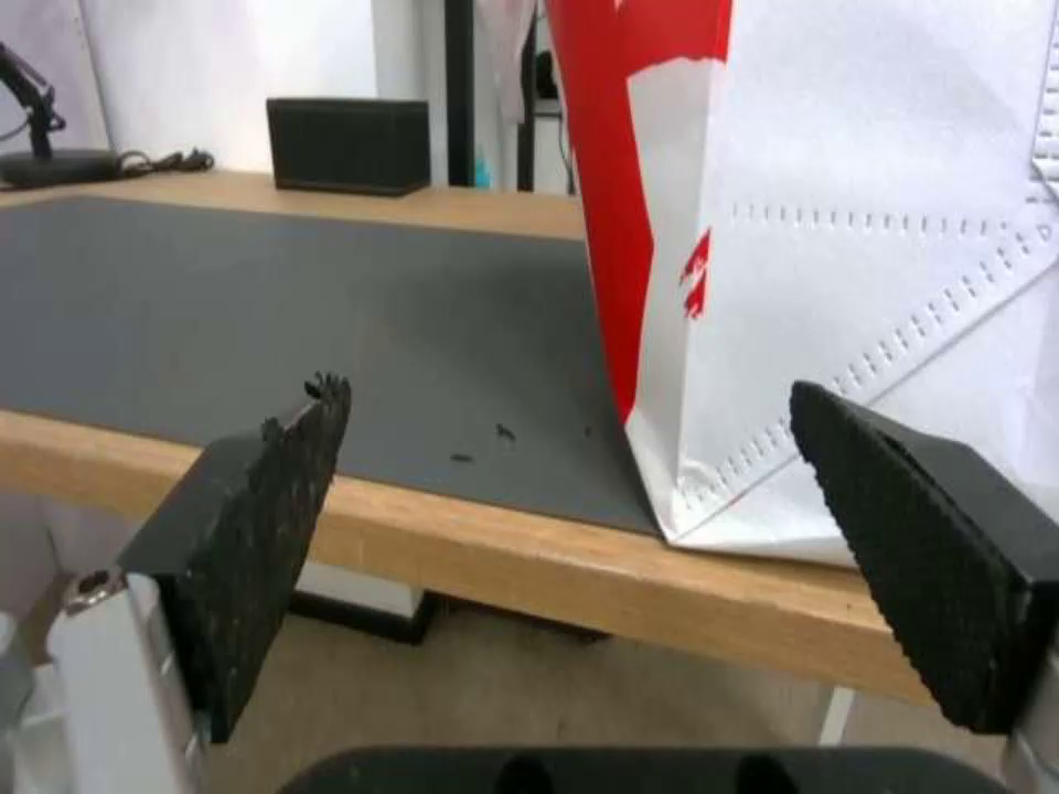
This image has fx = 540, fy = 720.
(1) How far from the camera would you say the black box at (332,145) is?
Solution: roughly 0.754 metres
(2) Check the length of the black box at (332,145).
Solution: roughly 0.225 metres
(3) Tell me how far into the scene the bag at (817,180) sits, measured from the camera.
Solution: roughly 0.180 metres
